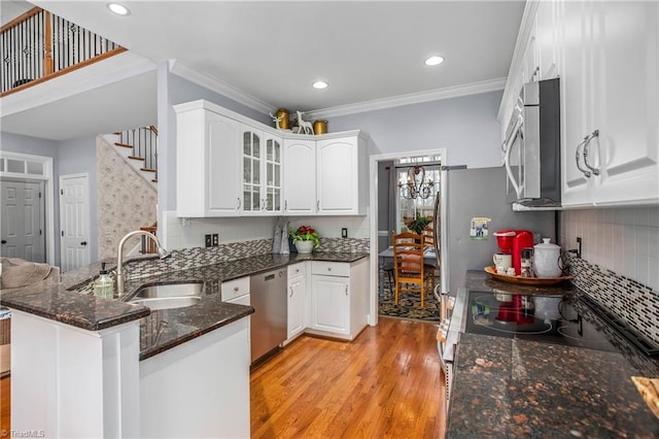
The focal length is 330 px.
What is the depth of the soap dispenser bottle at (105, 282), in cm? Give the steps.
Edges: (103, 261), (103, 298)
Physical span ≈ 19.3 cm
Span in pixels = 298 - 261 = 37 px
Depth = focal length × physical span / span in pixels = 330 × 19.3 / 37 = 172.1 cm
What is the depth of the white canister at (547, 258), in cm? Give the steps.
Edges: (547, 238), (547, 278)
Physical span ≈ 25.1 cm
Span in pixels = 278 - 238 = 40 px
Depth = focal length × physical span / span in pixels = 330 × 25.1 / 40 = 207.1 cm
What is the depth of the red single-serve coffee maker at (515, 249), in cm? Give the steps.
Edges: (517, 229), (517, 275)
Physical span ≈ 31.9 cm
Span in pixels = 275 - 229 = 46 px
Depth = focal length × physical span / span in pixels = 330 × 31.9 / 46 = 228.8 cm
